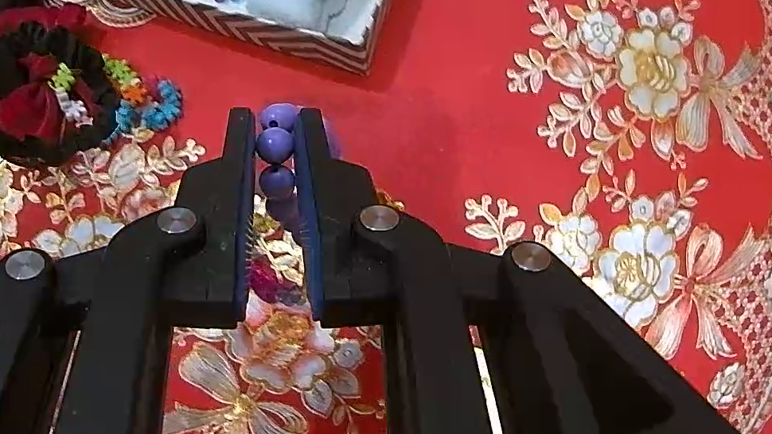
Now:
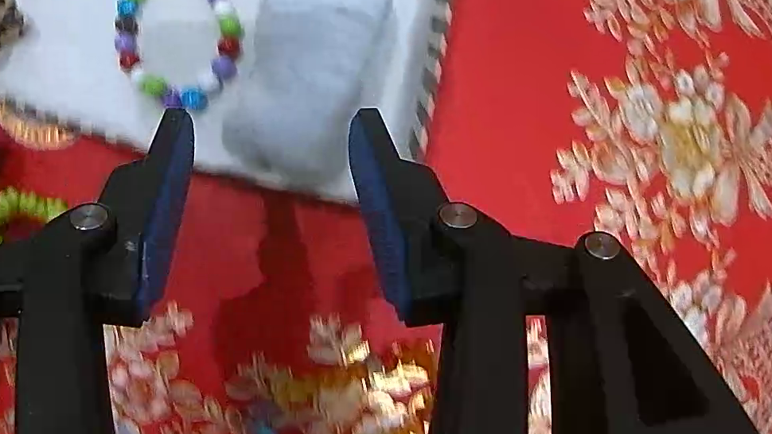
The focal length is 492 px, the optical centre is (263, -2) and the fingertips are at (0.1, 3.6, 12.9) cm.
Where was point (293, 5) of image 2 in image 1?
out of view
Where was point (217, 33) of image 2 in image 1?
out of view
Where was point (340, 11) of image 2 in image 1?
out of view
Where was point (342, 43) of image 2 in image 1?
out of view
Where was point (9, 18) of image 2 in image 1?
out of view
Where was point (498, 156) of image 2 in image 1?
[461, 49]
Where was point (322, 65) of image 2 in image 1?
out of view
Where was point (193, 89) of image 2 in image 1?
out of view
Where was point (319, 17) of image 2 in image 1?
out of view
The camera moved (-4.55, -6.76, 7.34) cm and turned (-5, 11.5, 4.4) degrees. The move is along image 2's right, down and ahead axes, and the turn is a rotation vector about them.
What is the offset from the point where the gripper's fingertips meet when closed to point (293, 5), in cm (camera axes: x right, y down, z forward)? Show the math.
Same point in image 1: out of view, so can't triangulate
Depth ≈ 18.1 cm
Right of the camera = (x - centre x) · depth / focal length = (293 - 263) · 18.1 / 492 = 1.1 cm
Down from the camera = (y - centre y) · depth / focal length = (5 - (-2)) · 18.1 / 492 = 0.3 cm
Offset = (right, down, depth) - fingertips = (1.1, 0.3, 18.1) - (0.1, 3.6, 12.9) = (1.0, -3.3, 5.2) cm
Would closing now pinch that exact spot? no
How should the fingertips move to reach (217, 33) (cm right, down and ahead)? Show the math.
Same point in image 1: out of view, so can't triangulate
Depth ≈ 21.9 cm
Right of the camera = (x - centre x) · depth / focal length = (217 - 263) · 21.9 / 492 = -2.0 cm
Down from the camera = (y - centre y) · depth / focal length = (33 - (-2)) · 21.9 / 492 = 1.6 cm
Offset = (right, down, depth) - fingertips = (-2.0, 1.6, 21.9) - (0.1, 3.6, 12.9) = (-2.1, -2.0, 9.0) cm
Would closing now pinch that exact spot? no
